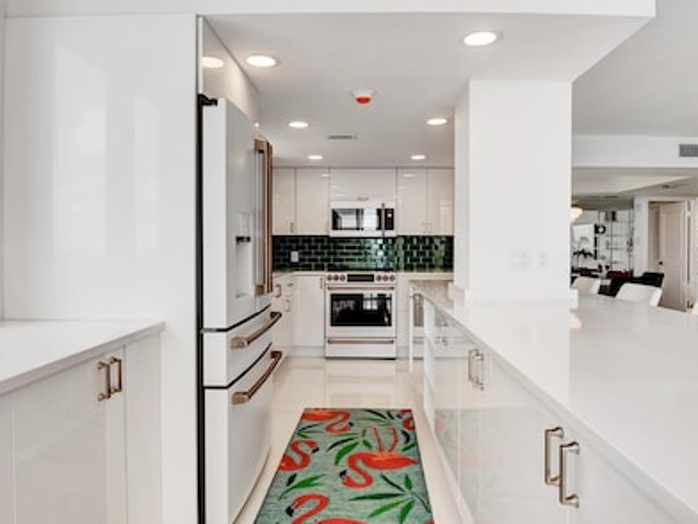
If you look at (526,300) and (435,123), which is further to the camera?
(435,123)

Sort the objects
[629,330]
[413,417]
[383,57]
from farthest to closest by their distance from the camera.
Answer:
[413,417], [383,57], [629,330]

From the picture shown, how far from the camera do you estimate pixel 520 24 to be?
197 cm

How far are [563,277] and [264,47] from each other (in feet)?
6.30

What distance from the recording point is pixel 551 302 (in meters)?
2.55

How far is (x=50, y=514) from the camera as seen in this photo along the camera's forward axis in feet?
4.32

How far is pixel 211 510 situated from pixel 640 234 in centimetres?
913

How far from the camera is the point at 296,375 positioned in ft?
15.5

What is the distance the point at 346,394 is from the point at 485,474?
8.47ft

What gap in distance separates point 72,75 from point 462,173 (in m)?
1.96

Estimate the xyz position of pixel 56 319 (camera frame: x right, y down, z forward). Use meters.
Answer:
(-1.12, 0.22, 2.00)

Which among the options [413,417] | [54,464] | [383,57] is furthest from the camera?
[413,417]

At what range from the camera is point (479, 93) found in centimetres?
269

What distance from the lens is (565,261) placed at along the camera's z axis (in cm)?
271

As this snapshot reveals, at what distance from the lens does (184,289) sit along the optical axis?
197cm

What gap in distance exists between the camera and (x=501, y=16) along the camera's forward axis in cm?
191

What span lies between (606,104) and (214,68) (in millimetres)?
3208

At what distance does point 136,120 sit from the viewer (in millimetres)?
1962

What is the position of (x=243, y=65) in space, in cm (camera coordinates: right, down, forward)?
(-52, -98, 250)

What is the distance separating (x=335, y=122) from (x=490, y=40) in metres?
1.68

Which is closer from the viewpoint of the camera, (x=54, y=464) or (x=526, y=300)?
(x=54, y=464)

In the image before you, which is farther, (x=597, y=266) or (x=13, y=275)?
(x=597, y=266)

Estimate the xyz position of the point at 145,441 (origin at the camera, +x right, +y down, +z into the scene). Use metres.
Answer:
(-0.72, 0.64, 1.85)
